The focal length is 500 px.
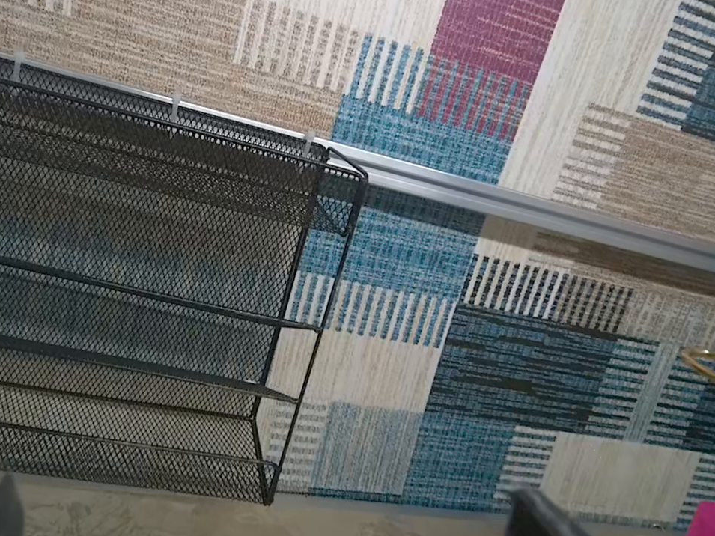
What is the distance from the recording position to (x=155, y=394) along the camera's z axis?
530 mm

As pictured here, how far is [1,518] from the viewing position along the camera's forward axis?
0.257ft

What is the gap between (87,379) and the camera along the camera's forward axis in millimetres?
500

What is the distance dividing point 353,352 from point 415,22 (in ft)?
1.172

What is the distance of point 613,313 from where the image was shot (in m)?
0.755

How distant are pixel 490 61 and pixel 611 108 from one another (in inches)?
6.68

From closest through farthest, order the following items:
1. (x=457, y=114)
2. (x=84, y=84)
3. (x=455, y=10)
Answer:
(x=84, y=84)
(x=455, y=10)
(x=457, y=114)

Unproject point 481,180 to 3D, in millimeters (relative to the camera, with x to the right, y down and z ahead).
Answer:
(138, -99, 621)

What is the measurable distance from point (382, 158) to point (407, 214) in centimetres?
10.3

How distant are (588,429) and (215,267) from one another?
0.579 m

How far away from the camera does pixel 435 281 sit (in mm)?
645

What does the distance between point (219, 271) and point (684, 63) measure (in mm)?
589

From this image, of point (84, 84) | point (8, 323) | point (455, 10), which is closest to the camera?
point (84, 84)

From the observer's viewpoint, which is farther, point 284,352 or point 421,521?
point 421,521

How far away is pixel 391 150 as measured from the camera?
0.569 meters

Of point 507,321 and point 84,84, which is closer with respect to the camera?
point 84,84

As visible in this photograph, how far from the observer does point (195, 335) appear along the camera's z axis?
1.758ft

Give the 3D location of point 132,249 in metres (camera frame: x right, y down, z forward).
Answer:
(-0.239, -0.018, 0.498)

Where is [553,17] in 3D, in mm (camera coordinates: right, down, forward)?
(207, -257, 581)

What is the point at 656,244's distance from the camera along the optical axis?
66.6 centimetres

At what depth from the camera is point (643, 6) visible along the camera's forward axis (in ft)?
2.014

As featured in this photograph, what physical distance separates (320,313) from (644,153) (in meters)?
0.437

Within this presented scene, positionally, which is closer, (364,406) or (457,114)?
(457,114)
